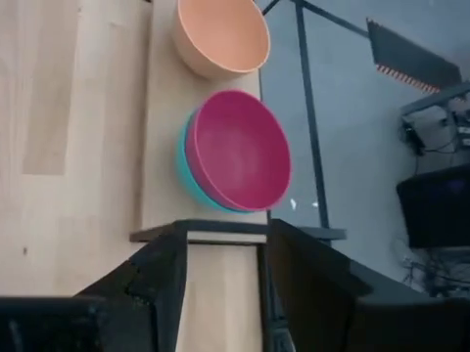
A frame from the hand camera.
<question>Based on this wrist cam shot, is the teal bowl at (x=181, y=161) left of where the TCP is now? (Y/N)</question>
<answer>Y</answer>
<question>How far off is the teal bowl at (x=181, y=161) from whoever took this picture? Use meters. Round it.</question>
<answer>0.37 m</answer>
